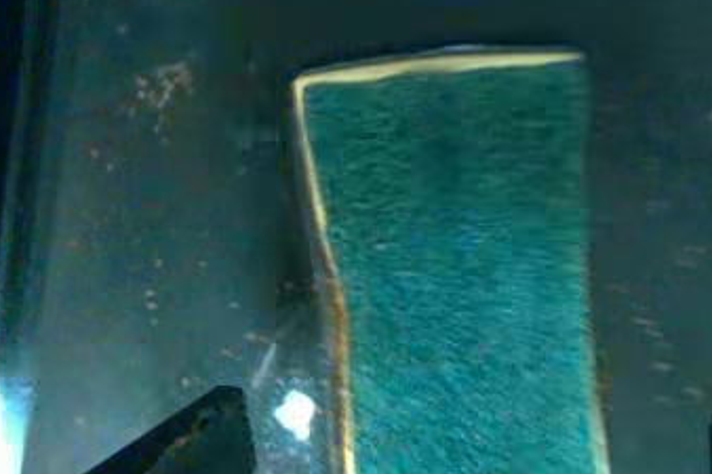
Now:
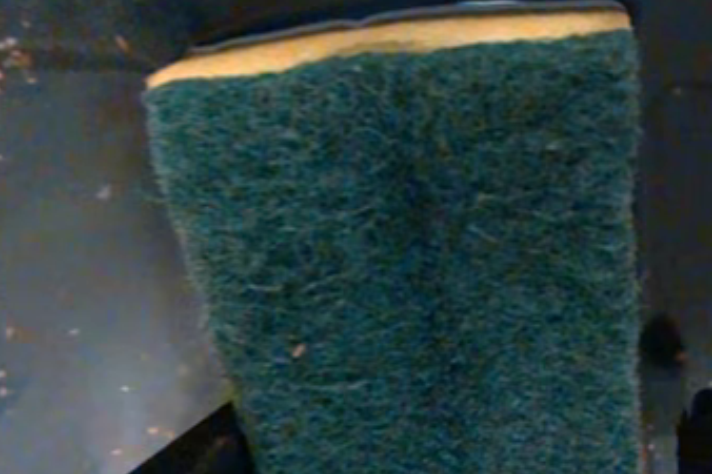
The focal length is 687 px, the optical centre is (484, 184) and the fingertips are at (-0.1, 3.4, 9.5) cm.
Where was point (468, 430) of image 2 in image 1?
[479, 312]
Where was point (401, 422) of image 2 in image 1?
[437, 303]
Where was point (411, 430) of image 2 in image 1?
[443, 310]
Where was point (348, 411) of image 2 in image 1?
[407, 291]
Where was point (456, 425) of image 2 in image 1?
[470, 309]
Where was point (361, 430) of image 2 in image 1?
[413, 305]
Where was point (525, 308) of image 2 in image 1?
[517, 226]
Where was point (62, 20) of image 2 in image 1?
[214, 52]
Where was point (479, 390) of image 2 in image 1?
[487, 284]
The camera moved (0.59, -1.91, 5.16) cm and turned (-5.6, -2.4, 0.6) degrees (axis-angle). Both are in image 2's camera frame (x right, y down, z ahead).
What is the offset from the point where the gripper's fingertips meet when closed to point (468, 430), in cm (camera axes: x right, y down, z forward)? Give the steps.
Same point in image 1: (479, 312)
Lens distortion: small
Without the rotation = (479, 312) rotated by (5.6, 2.4, -0.6) degrees = (509, 243)
Disparity in y = 243 - 430 = -187 px
Pixels from centre = 243 - 184 = 59 px
Depth = (focal length * move down - pixels from centre * move ahead) / disparity = (687 * (-1.91) - 59 * 5.16) / (-187) = (-1312.17 - 304.44) / (-187) = -1616.61 / (-187) = 8.6 cm
Right of the camera = (x - centre x) * depth / focal length = (468 - 484) * 8.6 / 687 = -0.2 cm
Down from the camera = (y - centre y) * depth / focal length = (430 - 184) * 8.6 / 687 = 3.1 cm
From the fingertips = (right, down, depth) - fingertips = (-0.2, 3.1, 8.6) - (-0.1, 3.4, 9.5) = (-0.1, -0.3, -0.9) cm
Between the fingers? yes
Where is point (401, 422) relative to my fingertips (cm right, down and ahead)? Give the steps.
Same point in image 1: (437, 303)
Lens distortion: small
Without the rotation = (437, 303) rotated by (5.6, 2.4, -0.6) degrees = (467, 235)
Disparity in y = 235 - 422 = -187 px
Pixels from centre = 235 - 184 = 51 px
Depth = (focal length * move down - pixels from centre * move ahead) / disparity = (687 * (-1.91) - 51 * 5.16) / (-187) = (-1312.17 - 263.16) / (-187) = -1575.33 / (-187) = 8.4 cm
Right of the camera = (x - centre x) * depth / focal length = (401 - 484) * 8.4 / 687 = -1.0 cm
Down from the camera = (y - centre y) * depth / focal length = (422 - 184) * 8.4 / 687 = 2.9 cm
From the fingertips = (right, down, depth) - fingertips = (-1.0, 2.9, 8.4) - (-0.1, 3.4, 9.5) = (-0.9, -0.5, -1.1) cm
Between the fingers? yes
